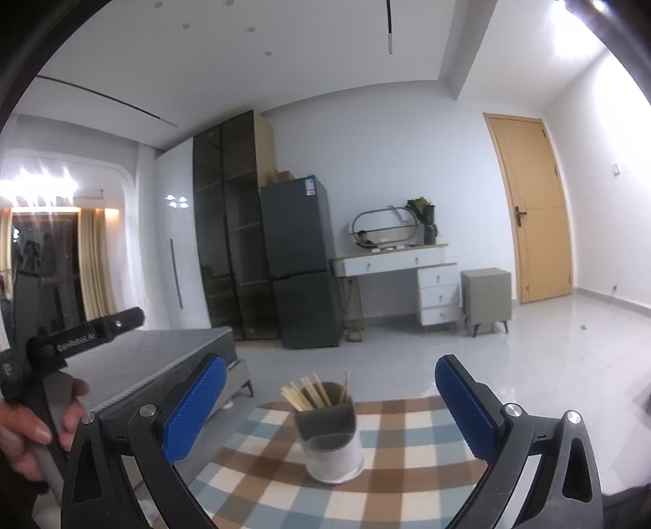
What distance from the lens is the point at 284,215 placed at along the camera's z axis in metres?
1.941

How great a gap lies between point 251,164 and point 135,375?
1986mm

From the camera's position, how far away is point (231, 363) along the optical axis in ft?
4.078

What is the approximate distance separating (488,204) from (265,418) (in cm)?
259.1

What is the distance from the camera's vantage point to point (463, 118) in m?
2.008

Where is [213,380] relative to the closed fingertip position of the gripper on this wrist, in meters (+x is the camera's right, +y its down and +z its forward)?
(-0.053, 0.006, -0.034)

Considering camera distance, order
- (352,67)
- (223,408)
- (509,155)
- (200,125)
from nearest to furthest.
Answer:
(223,408), (352,67), (509,155), (200,125)

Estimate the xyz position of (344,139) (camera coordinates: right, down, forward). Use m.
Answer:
(0.128, -1.477, 2.290)

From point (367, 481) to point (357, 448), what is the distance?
0.079 m

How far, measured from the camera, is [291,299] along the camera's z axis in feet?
6.658

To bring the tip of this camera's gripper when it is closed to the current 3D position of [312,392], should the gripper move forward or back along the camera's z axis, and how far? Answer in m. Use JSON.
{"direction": "forward", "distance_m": 0.304}

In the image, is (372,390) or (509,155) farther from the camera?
(509,155)

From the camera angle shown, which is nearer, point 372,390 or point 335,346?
point 372,390

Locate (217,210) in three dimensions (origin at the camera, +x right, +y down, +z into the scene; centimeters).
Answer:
(-110.6, -70.3, 217.7)

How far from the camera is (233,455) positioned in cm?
44.5

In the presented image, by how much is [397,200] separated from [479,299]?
120.6 cm

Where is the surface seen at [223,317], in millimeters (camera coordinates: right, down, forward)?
(-1078, 343, 2311)

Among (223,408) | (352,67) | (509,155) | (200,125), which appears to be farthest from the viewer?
(200,125)

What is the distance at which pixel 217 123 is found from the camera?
2.207 metres

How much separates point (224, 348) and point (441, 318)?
1626 mm

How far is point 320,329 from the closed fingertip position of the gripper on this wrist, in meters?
1.945

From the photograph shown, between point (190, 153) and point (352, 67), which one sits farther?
point (190, 153)

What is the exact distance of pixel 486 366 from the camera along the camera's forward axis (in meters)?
1.245

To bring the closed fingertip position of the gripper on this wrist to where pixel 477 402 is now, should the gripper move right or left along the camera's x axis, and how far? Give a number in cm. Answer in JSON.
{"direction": "right", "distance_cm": 5.3}

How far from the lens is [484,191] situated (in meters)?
2.089

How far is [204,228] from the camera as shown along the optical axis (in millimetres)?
2228

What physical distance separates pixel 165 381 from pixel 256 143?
6.993ft
